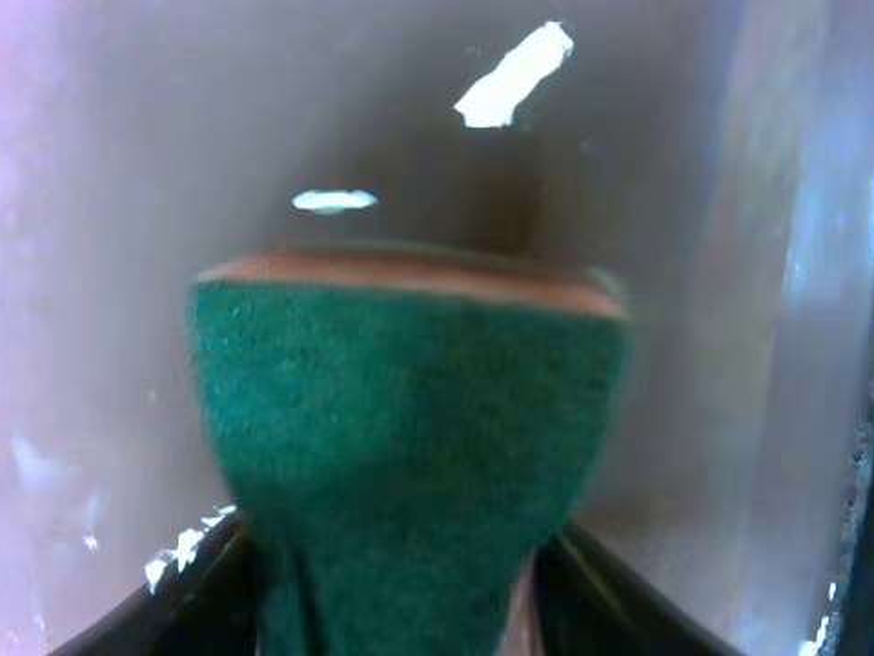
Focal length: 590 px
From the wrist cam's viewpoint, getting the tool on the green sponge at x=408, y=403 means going up.
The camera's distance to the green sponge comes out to 7.4 cm.
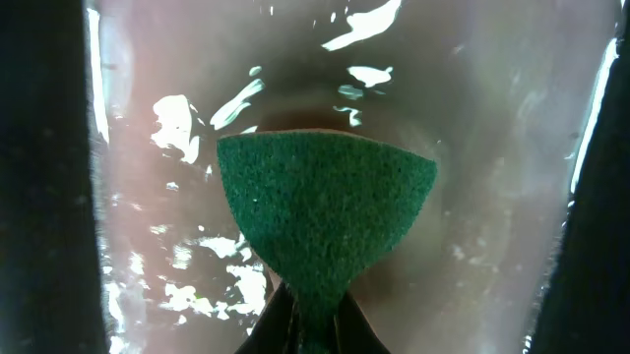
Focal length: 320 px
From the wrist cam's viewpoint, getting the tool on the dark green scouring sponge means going up.
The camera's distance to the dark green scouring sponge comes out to 7.4 cm.
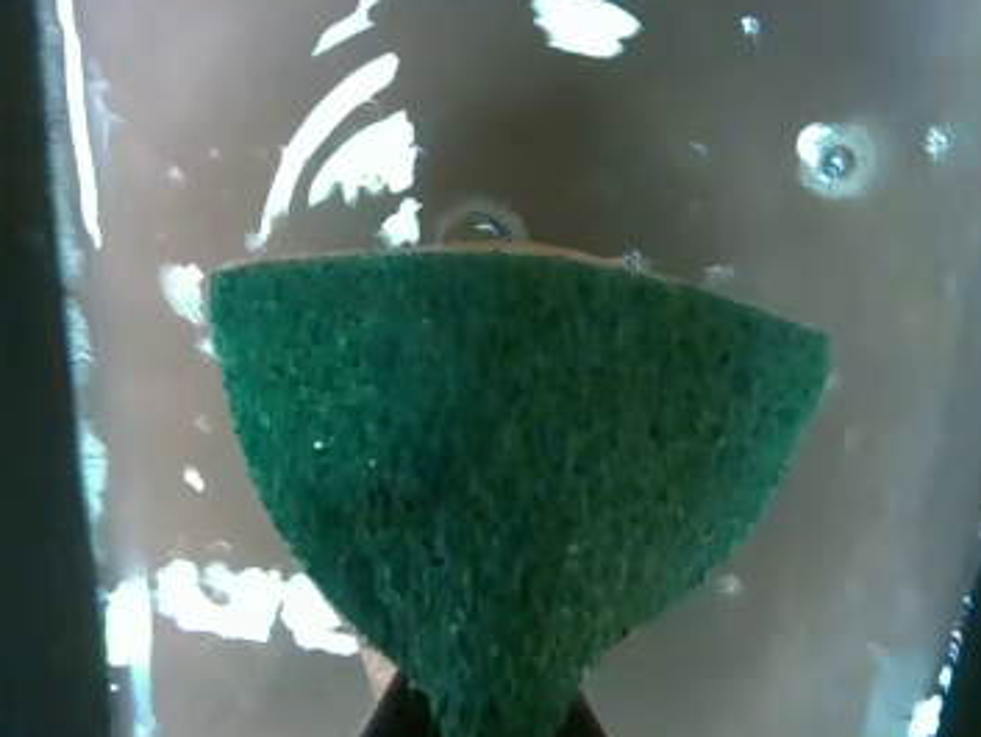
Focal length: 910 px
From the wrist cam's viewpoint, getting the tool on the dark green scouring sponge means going up.
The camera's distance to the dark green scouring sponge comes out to 7.5 cm.
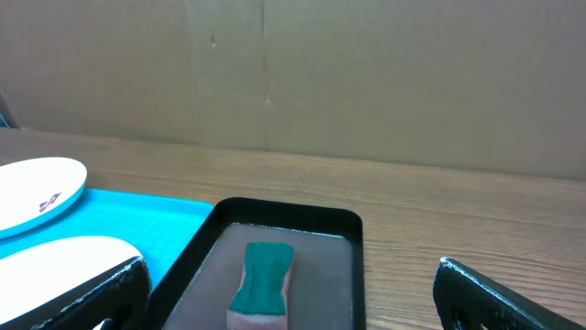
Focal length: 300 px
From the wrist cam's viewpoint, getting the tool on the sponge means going down.
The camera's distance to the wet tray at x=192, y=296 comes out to 30.1 cm.
